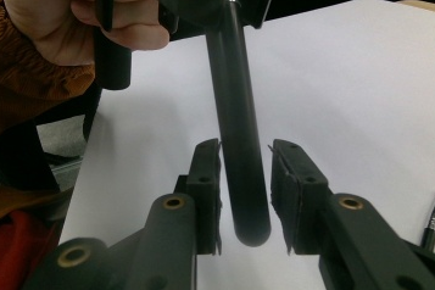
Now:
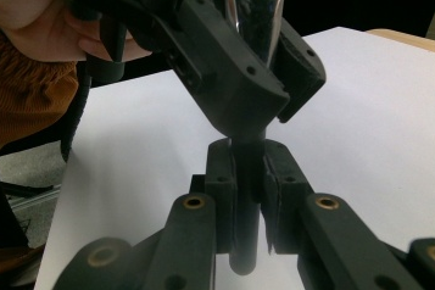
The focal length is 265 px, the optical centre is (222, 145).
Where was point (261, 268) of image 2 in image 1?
hidden
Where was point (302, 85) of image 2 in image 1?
moved
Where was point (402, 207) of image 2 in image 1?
[402, 152]
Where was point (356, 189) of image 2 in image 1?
[359, 137]
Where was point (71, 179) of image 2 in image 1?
[97, 125]
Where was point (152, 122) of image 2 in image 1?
[172, 81]
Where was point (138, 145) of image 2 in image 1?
[158, 99]
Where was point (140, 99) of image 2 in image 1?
[162, 62]
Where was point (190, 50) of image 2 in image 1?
moved
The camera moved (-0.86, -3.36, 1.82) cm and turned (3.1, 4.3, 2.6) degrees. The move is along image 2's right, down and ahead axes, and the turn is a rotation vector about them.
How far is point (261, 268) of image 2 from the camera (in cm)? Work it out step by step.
Same point in image 1: hidden, so can't triangulate
Estimated depth ~ 16.7 cm
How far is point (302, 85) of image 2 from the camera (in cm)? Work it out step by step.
Same point in image 1: it moved, so can't triangulate
Estimated depth ~ 7.8 cm
